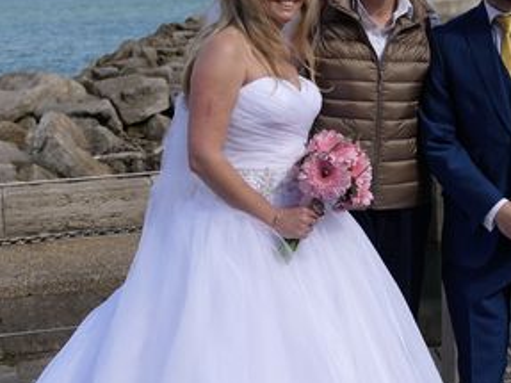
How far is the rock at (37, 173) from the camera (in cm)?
910.9
